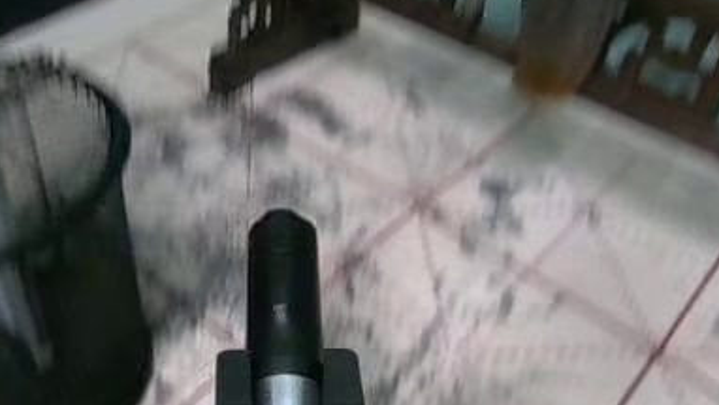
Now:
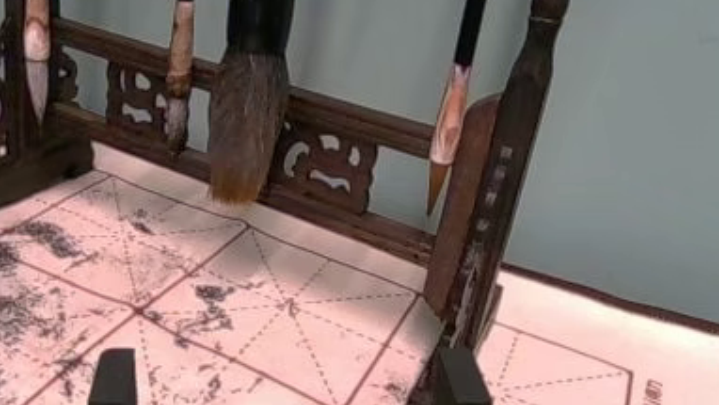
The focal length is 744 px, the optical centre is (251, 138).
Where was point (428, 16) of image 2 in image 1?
out of view
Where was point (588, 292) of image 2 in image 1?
out of view
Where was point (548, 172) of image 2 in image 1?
out of view
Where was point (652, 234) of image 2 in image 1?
out of view
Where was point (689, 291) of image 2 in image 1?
out of view
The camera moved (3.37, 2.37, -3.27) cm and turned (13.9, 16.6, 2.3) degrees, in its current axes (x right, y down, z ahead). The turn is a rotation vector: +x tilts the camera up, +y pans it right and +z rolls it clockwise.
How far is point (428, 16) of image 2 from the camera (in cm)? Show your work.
In image 1: out of view, so can't triangulate
Estimated depth ≈ 39.0 cm
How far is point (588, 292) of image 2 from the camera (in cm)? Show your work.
In image 1: out of view, so can't triangulate
Estimated depth ≈ 37.7 cm
